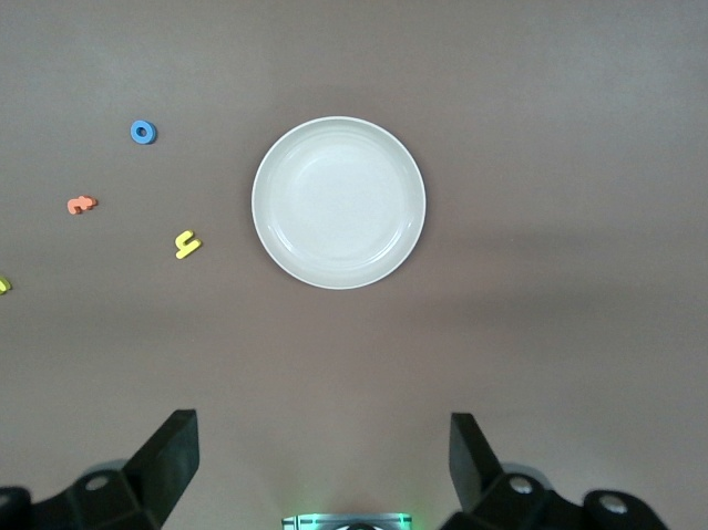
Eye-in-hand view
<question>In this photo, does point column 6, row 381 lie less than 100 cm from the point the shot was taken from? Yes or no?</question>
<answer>Yes</answer>
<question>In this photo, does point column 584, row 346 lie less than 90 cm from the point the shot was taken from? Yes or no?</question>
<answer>Yes</answer>
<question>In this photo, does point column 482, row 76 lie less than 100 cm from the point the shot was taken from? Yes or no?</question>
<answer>Yes</answer>
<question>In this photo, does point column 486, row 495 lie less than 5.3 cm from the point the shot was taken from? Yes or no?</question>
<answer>No</answer>
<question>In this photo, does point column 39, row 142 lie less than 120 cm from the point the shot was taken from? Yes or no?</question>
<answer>Yes</answer>
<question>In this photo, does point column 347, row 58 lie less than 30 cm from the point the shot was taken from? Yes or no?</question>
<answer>No</answer>
